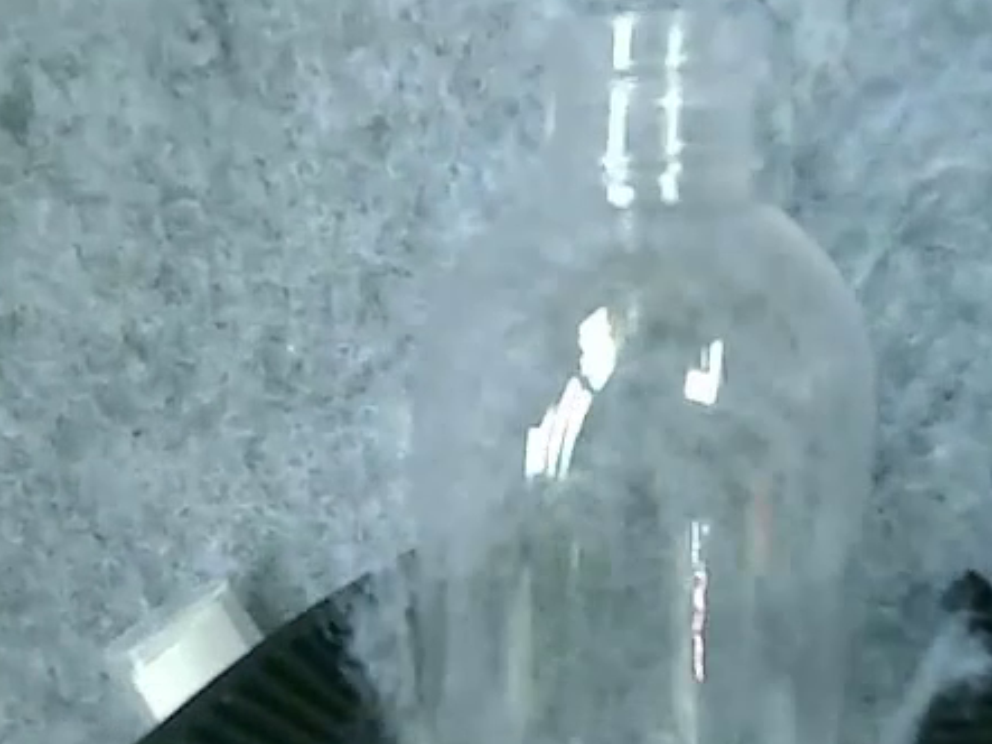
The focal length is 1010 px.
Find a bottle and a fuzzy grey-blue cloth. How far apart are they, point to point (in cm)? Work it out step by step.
Bottle: at (643, 408), depth ~ 10.7 cm
Fuzzy grey-blue cloth: at (117, 169), depth ~ 11.7 cm
Gap across the image ~ 6.5 cm
Depth gap = 11.7 - 10.7 = 1.0 cm
Distance = sqrt(gap across the image**2 + depth gap**2) = sqrt(6.5**2 + 1.0**2) = 6.6 cm
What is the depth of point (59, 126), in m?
0.116
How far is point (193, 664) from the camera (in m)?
0.122
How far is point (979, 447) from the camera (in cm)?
10.8
